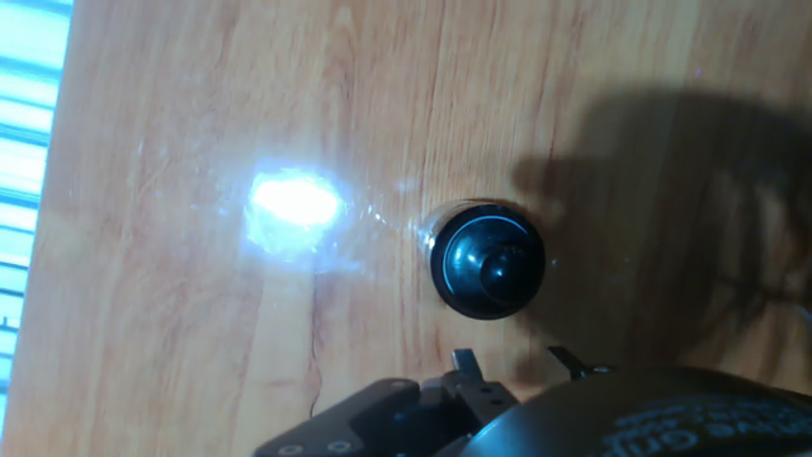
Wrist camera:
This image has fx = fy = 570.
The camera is 42.4 centimeters above the table.
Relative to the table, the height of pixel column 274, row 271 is 0.0 centimeters.
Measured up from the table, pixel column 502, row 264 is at 15.2 centimeters.
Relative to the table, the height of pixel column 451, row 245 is 11.9 centimeters.
